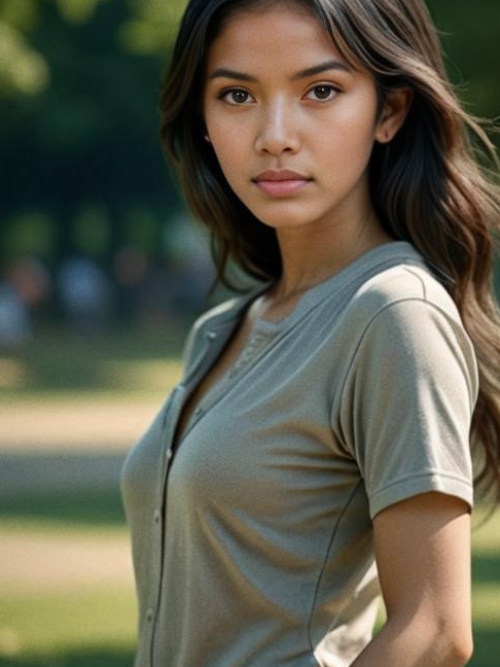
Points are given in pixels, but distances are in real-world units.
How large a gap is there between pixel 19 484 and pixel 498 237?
40.9ft

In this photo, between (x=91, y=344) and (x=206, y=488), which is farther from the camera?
(x=91, y=344)

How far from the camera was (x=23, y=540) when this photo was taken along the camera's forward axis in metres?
11.9

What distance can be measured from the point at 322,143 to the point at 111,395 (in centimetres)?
2204

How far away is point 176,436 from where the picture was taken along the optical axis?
99.4 inches

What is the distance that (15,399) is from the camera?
77.7 feet

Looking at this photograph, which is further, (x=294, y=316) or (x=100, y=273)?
(x=100, y=273)

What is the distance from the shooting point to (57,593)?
32.6ft

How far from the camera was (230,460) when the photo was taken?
7.50ft

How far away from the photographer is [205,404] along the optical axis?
8.09ft

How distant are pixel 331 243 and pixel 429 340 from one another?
403 millimetres

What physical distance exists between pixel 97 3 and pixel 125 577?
38308mm

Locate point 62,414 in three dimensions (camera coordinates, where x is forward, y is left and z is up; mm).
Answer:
(21635, 2424, -1044)

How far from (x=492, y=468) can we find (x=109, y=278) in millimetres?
52436

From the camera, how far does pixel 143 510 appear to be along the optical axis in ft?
8.26

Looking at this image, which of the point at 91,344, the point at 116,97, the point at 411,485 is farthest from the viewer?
the point at 116,97

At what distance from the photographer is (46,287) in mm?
52307

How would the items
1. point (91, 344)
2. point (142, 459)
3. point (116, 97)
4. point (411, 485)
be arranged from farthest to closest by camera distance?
point (116, 97) → point (91, 344) → point (142, 459) → point (411, 485)

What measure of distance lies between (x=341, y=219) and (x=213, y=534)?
54cm

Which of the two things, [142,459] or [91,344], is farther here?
[91,344]

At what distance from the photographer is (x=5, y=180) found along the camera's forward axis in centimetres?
5022

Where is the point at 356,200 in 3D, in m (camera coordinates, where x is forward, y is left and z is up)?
(2.53, -0.16, 0.20)

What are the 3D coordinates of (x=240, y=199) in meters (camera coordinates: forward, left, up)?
(2.79, 0.02, 0.22)
